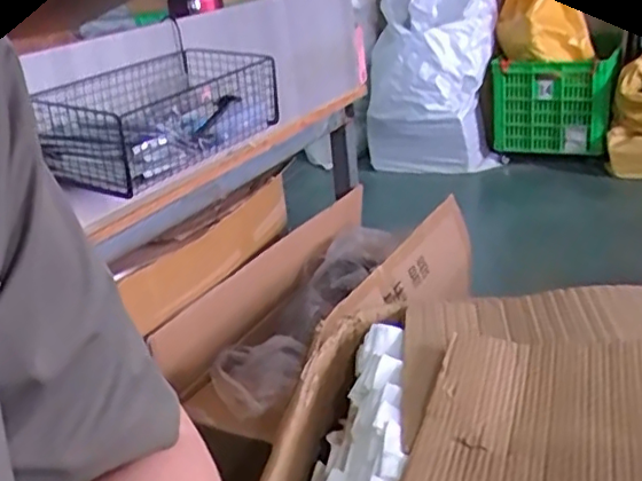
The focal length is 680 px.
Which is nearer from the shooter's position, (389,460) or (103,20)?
(389,460)

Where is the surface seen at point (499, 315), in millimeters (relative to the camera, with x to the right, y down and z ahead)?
(201, 85, 771)

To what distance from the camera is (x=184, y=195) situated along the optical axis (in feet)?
3.107

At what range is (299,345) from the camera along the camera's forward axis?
3.378ft

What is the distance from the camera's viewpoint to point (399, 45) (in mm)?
2591

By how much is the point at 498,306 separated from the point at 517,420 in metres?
0.178

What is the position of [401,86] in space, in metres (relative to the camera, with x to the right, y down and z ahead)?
(0.316, -0.602, 2.670)

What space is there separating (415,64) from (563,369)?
6.502ft

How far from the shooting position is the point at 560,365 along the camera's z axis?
692mm

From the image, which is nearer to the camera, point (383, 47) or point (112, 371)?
point (112, 371)

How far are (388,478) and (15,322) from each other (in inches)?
15.59

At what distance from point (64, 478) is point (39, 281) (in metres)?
0.083

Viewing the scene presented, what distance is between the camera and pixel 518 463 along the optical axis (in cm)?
56.5

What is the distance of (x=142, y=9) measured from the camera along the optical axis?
977 millimetres

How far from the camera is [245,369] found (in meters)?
1.000

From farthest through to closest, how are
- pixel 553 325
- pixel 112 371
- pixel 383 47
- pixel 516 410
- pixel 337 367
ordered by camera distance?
pixel 383 47 > pixel 337 367 > pixel 553 325 > pixel 516 410 > pixel 112 371

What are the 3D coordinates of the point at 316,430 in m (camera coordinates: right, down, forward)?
(-0.005, 0.215, 0.774)

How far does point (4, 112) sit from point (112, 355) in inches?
4.11

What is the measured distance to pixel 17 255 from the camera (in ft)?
0.765

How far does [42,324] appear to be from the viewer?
242 millimetres

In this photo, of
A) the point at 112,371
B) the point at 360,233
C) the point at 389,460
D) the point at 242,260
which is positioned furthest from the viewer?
the point at 360,233

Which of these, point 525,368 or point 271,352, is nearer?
point 525,368

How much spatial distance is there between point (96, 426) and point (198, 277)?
2.824 ft
